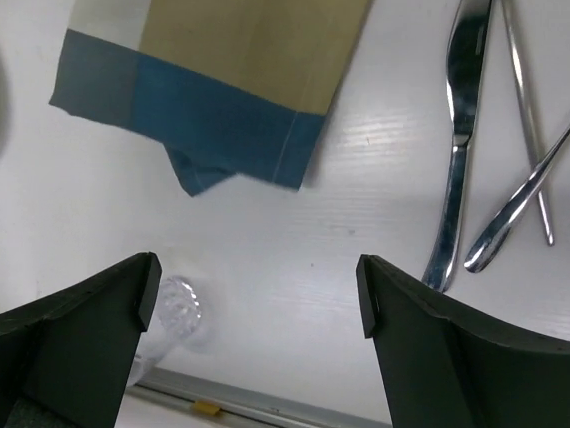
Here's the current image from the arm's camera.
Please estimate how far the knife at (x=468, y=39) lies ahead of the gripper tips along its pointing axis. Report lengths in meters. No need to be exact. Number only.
0.16
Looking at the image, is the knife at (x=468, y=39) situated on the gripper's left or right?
right
